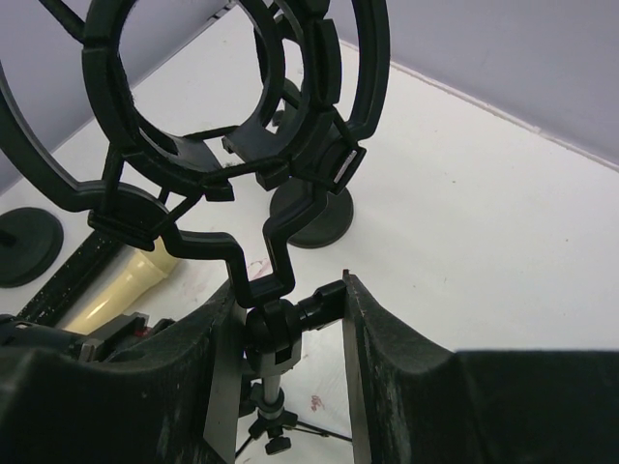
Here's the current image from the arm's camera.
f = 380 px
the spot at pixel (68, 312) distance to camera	18.2 in
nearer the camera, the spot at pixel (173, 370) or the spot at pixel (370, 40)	The spot at pixel (173, 370)
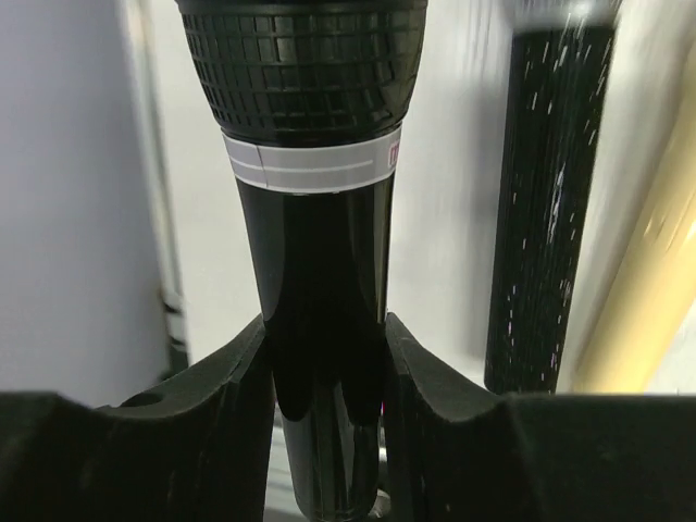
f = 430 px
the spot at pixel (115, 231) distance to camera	11.7 in
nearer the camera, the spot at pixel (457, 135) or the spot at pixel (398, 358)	The spot at pixel (398, 358)
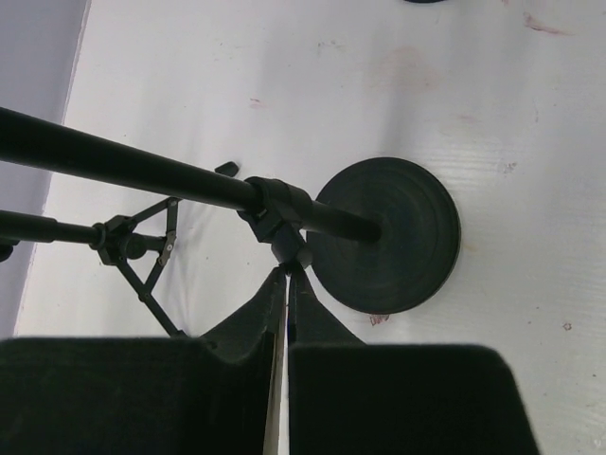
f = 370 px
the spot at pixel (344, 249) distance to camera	11.2 in
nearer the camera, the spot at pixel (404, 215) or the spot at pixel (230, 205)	The spot at pixel (230, 205)
